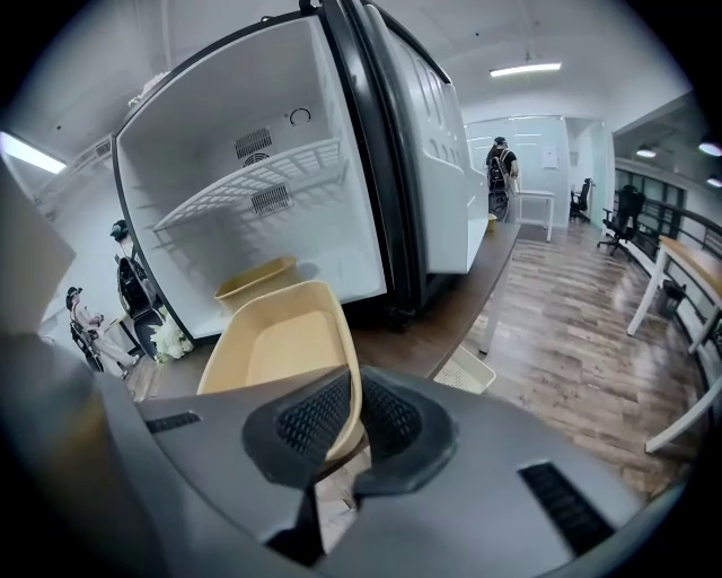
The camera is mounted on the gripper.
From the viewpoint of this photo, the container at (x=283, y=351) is 15.4 centimeters away.
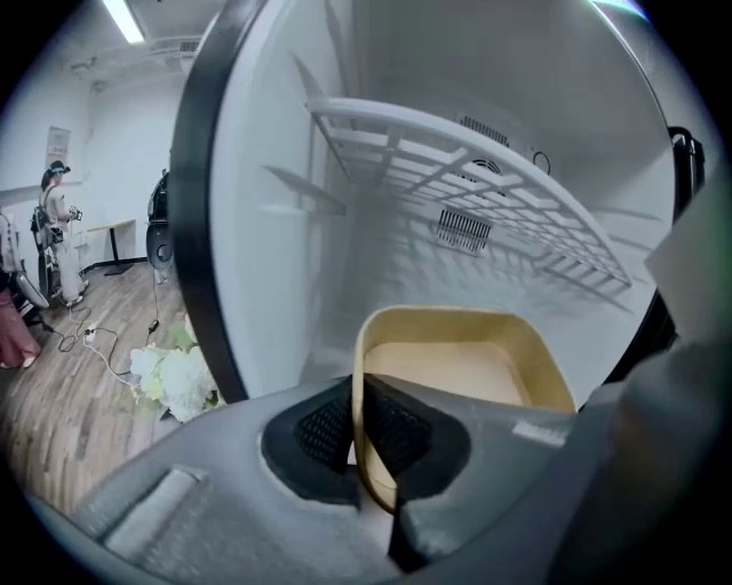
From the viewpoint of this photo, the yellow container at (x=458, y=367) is 13.6 centimeters away.
